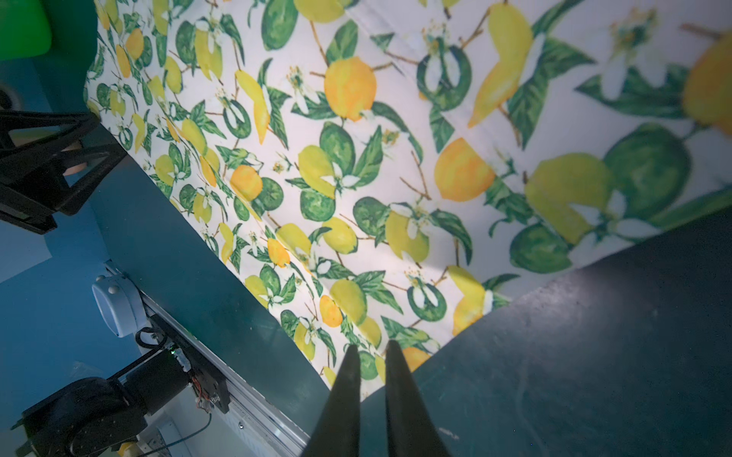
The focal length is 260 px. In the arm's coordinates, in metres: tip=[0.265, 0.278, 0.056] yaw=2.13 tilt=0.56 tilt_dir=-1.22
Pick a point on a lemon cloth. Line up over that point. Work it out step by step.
Lemon cloth: pixel (402, 157)
Spot straight below the gripper: (414, 310)
Gap right in the image ≈ -0.010 m
Gap up in the image ≈ 0.067 m
Image right, in the arm's axes = (cos(yaw), sin(yaw)) = (cos(2.13), sin(2.13)) = (-0.531, 0.848)
Image up, in the arm's axes = (-sin(yaw), cos(yaw)) = (-0.848, -0.531)
Move = gap right × image right + gap up × image up = -0.010 × (-0.531, 0.848) + 0.067 × (-0.848, -0.531) = (-0.052, -0.044) m
New position = tip + move = (0.265, 0.278) + (-0.052, -0.044) = (0.213, 0.234) m
Length of the move = √((-0.052)² + (-0.044)²) = 0.068 m
Already lined up (within 0.02 m)? 0.068 ≥ 0.02, so no
